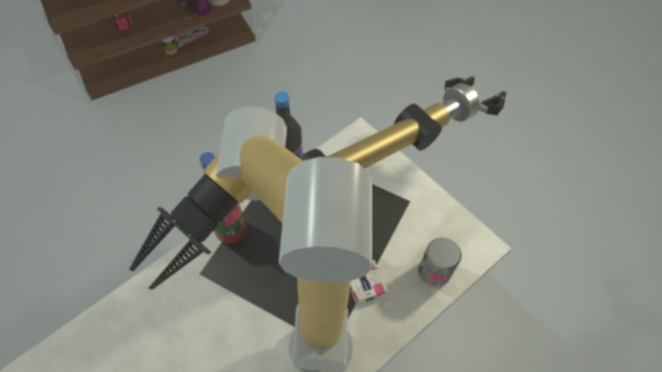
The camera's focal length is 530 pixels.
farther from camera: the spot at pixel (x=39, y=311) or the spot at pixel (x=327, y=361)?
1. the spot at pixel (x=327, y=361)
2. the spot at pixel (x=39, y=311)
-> 2
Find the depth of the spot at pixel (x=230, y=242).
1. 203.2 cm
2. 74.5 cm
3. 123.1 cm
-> 3
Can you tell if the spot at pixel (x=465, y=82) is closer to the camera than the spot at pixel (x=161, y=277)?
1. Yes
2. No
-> 2
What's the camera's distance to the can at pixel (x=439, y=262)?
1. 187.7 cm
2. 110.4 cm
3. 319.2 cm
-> 2
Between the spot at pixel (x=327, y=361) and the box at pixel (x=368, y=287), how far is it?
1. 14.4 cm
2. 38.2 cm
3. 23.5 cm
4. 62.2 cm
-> 3
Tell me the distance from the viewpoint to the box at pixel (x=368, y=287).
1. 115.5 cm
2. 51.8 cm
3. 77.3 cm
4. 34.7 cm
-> 1
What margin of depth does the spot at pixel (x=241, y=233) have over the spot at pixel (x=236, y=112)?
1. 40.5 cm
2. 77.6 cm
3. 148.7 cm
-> 1
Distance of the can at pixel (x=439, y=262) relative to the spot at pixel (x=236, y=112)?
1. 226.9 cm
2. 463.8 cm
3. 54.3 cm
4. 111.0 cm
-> 3
